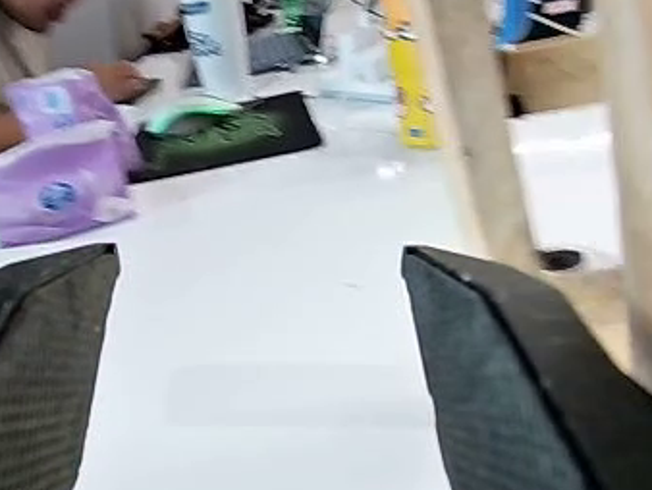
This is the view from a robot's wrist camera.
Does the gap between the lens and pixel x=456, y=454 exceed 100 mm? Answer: No
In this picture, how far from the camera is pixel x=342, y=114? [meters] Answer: 0.679
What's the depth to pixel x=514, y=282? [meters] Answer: 0.076
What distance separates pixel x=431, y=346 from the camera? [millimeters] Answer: 91
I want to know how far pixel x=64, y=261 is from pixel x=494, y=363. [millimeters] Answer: 58
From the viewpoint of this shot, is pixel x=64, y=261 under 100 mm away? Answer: Yes
